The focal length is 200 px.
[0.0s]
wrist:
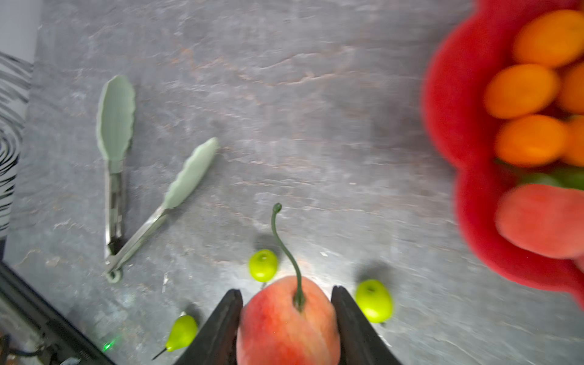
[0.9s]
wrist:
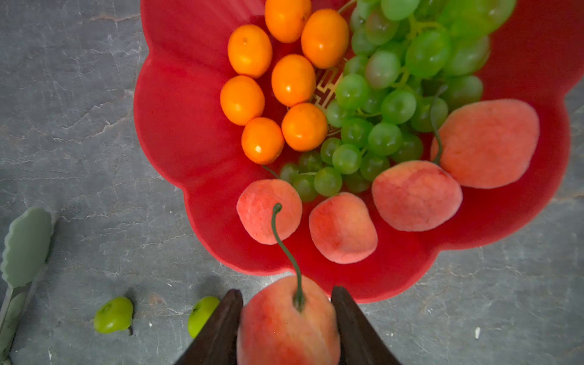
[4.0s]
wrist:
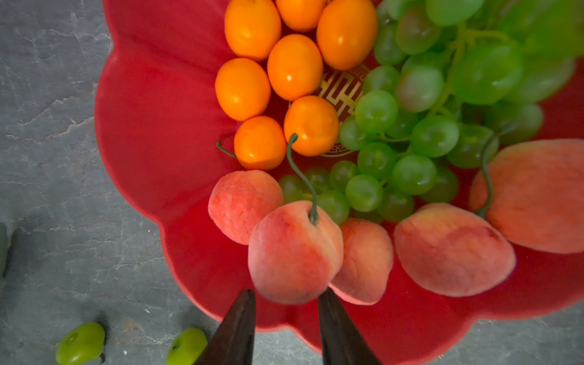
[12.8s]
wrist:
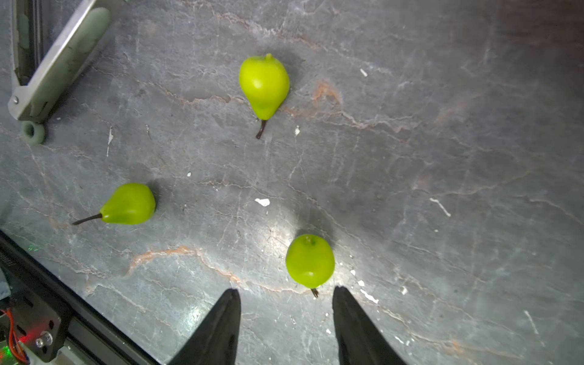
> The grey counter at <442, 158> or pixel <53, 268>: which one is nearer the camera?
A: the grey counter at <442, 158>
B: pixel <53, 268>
A
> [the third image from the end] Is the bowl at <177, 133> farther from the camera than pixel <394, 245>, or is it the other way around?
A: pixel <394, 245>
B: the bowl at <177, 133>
B
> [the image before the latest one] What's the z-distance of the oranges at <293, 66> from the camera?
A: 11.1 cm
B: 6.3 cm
A
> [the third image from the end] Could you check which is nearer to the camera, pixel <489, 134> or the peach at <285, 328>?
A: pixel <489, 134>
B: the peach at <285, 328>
B
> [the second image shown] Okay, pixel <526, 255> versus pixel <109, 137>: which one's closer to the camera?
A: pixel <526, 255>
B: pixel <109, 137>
A
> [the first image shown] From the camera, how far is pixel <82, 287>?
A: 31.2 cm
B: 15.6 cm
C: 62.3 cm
A
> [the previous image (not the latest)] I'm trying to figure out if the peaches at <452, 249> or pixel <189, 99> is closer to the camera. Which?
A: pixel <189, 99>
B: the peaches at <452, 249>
B
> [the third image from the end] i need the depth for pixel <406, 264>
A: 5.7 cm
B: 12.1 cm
B
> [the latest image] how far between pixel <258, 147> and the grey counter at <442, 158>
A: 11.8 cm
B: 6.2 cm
A
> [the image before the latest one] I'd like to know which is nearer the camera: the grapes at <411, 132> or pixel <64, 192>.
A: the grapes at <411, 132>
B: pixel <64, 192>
A
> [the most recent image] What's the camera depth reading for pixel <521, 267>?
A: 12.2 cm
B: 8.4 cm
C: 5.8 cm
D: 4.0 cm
A
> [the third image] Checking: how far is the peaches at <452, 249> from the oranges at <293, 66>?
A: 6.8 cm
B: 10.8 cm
B
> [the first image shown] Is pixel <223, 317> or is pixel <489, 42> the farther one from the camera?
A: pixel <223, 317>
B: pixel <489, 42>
B
